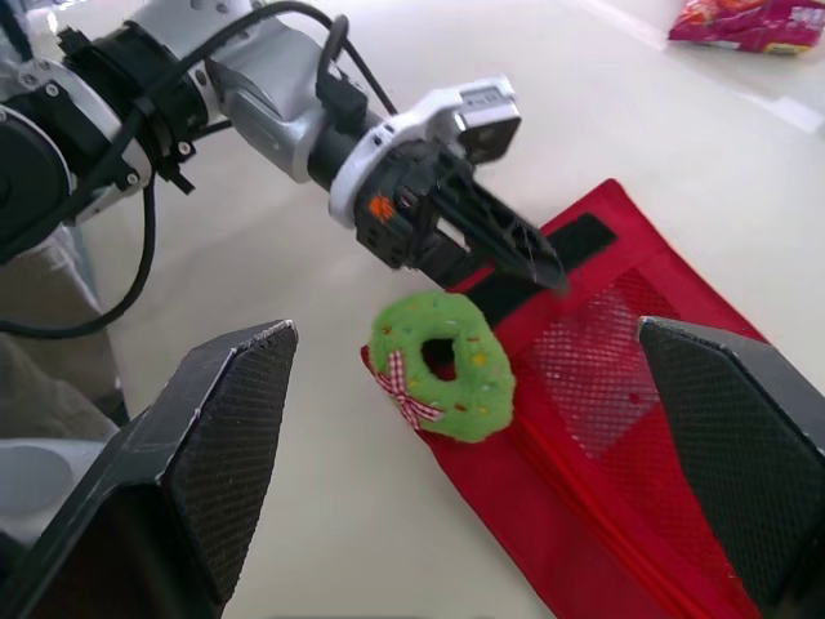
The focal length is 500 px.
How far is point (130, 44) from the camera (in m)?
0.251
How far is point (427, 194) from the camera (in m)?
0.233
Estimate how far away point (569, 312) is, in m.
0.284
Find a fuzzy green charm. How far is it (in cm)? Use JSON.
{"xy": [468, 409], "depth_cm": 24.7}
